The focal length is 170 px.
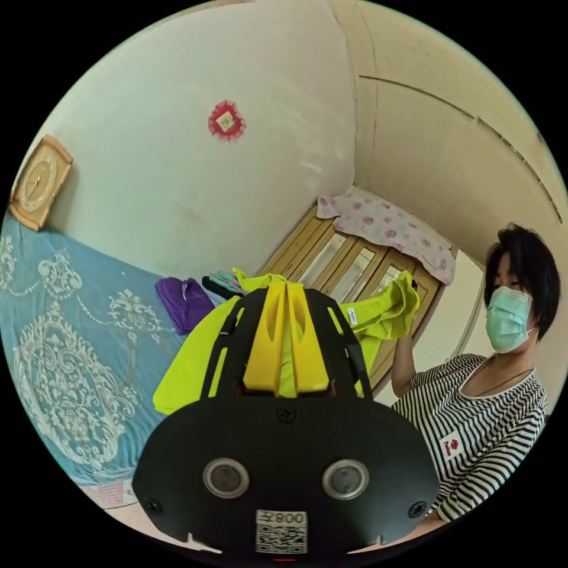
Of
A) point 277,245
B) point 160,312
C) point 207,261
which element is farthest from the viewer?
point 277,245

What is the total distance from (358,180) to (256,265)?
2.26 metres

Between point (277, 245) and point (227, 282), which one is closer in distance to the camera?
point (227, 282)

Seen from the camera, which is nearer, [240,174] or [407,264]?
[240,174]

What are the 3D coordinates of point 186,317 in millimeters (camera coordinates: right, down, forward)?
(-500, 140, 741)

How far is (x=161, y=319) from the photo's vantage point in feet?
2.17

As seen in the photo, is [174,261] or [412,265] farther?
[412,265]

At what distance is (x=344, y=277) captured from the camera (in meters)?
1.69

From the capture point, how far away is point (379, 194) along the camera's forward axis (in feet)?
7.51

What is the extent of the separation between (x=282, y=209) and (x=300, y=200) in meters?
0.29

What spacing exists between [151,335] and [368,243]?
2.00m

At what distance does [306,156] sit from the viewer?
132.1 cm

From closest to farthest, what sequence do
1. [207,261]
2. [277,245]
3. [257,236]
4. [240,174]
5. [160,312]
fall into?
[160,312], [240,174], [207,261], [257,236], [277,245]

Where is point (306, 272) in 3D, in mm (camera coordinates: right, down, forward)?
(226, -187, 1819)

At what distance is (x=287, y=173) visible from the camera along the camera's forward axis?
1325mm

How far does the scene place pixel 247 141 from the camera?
84.2 centimetres

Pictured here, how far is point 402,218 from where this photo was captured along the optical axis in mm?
1621

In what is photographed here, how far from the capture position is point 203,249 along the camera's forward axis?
1184 mm

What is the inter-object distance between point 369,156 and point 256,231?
2.07m

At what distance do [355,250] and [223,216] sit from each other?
1.37 meters

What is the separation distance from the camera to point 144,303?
0.64m

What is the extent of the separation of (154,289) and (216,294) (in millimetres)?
420

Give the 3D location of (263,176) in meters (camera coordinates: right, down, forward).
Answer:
(-0.179, -0.915, 1.159)
